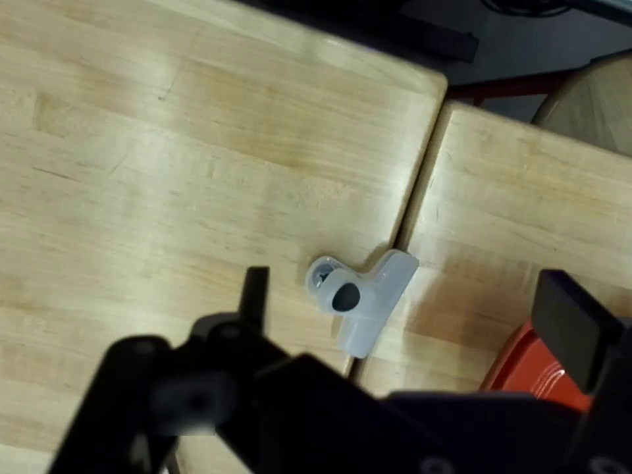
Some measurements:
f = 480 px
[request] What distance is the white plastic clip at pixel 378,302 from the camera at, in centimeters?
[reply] 34 cm
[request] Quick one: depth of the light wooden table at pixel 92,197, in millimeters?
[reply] 350 mm
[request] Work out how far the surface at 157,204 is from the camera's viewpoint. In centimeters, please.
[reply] 35 cm
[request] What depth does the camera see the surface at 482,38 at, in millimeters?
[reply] 1292 mm
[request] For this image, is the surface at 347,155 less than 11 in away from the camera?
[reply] no
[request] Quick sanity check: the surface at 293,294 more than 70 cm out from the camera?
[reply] no
